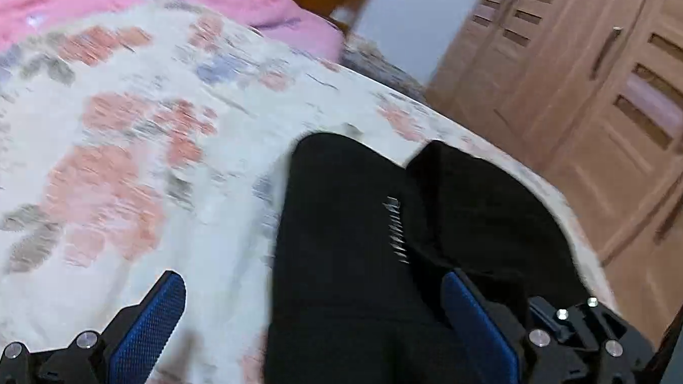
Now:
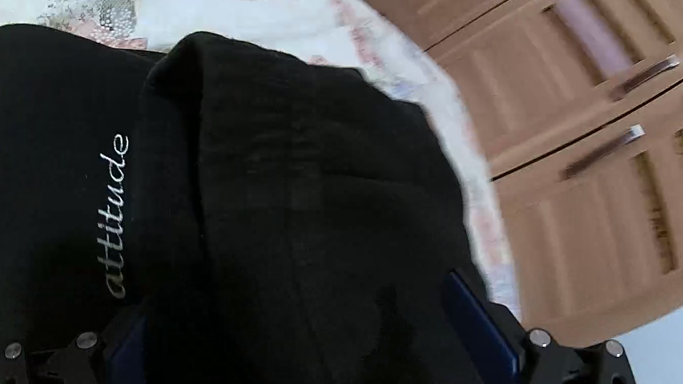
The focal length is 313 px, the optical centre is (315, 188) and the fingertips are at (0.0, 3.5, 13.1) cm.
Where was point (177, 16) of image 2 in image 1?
[384, 150]
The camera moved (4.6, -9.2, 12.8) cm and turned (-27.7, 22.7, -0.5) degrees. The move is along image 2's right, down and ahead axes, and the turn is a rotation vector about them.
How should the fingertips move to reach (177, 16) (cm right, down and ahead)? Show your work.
Match in image 1: (384, 150)
Lens distortion: too large to triangulate
Depth ≈ 19.3 cm
Right of the camera ≈ -10.5 cm
Down from the camera ≈ -13.0 cm
From the fingertips = (right, down, depth) − fingertips = (-10.5, -13.0, 19.3) − (0.0, 3.5, 13.1) = (-10.5, -16.5, 6.2) cm
Between the fingers? no
